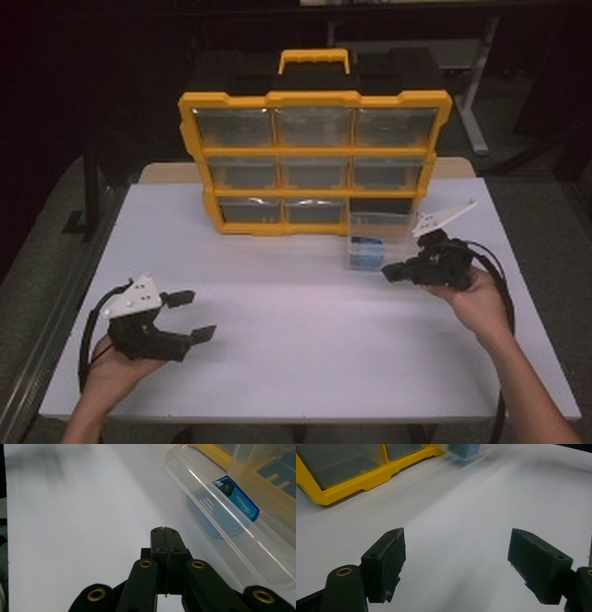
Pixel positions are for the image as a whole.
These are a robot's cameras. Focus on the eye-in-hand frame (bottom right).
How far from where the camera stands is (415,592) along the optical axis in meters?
0.168

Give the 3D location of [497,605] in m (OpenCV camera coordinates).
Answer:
(0.059, 0.084, 0.164)

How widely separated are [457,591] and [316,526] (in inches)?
8.72

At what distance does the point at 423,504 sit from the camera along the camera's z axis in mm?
261

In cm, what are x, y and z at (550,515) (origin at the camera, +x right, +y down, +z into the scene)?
(18.4, -2.3, 26.0)

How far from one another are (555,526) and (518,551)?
20.7 cm

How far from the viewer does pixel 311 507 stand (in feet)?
0.798

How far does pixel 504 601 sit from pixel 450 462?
1.016ft

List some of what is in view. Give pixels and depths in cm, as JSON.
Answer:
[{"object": "case", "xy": [348, 476], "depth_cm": 25.3}]

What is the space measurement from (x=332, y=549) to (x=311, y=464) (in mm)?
122

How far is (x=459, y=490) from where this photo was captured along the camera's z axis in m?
0.291

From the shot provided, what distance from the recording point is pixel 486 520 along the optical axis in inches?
9.62

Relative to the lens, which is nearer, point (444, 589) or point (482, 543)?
point (444, 589)

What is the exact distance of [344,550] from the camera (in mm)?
198

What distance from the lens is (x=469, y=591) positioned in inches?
6.77

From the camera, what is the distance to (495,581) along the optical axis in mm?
181

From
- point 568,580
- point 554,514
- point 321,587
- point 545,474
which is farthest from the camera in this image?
point 545,474
